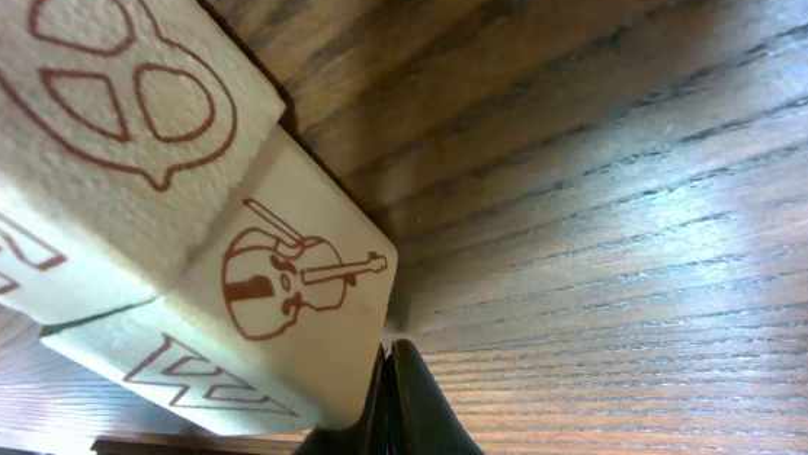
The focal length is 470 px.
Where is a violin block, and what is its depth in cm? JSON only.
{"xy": [247, 351], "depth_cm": 5.4}
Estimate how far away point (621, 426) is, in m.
0.109
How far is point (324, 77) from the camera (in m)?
0.059
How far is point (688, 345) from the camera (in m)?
0.081
